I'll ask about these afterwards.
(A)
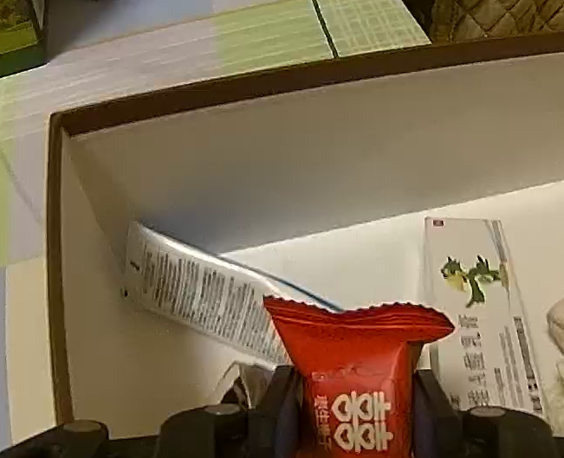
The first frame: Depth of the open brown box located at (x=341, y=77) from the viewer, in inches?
9.9 inches
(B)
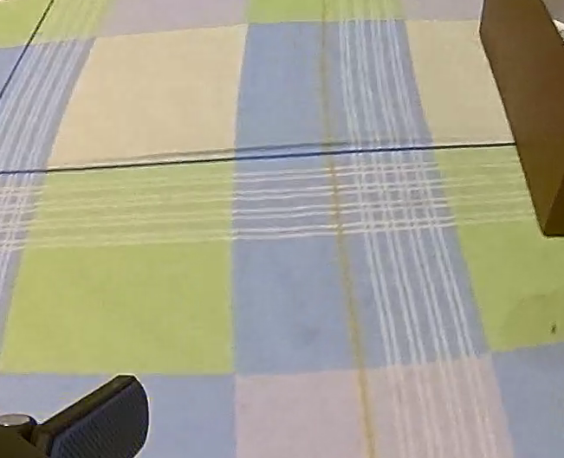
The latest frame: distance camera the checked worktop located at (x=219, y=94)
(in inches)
20.2 inches
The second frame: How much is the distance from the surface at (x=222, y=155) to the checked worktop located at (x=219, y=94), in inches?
2.9 inches
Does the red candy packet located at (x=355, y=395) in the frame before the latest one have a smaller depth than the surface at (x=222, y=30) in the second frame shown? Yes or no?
yes
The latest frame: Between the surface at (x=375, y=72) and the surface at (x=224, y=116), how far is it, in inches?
5.2 inches
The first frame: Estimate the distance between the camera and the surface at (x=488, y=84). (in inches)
10.6 inches
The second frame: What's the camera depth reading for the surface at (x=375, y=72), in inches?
20.6 inches
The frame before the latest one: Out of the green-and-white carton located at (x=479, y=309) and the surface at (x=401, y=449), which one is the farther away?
the green-and-white carton located at (x=479, y=309)
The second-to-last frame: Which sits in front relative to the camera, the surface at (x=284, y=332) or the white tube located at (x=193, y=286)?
the surface at (x=284, y=332)
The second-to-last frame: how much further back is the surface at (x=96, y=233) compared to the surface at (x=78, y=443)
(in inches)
7.1 inches
